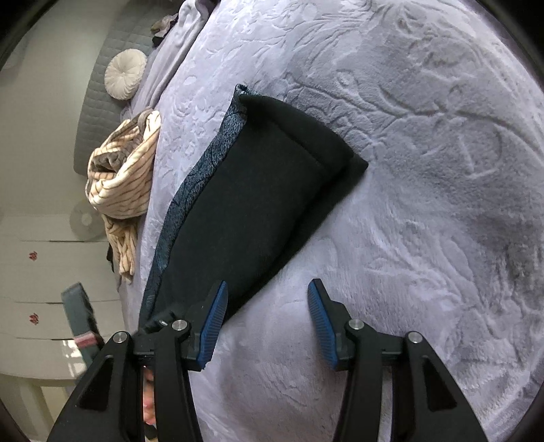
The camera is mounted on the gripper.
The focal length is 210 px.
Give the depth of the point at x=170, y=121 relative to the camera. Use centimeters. Close to 26.5 centimeters.
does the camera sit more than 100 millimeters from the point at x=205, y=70 yep
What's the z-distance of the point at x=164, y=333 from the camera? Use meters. Roughly 0.070 meters.
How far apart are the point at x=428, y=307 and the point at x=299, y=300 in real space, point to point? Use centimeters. Roughly 7.3 centimeters.
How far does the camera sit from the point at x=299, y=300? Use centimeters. Around 11.7 centimeters.
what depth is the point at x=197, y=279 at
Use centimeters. 20.8 centimeters, roughly.
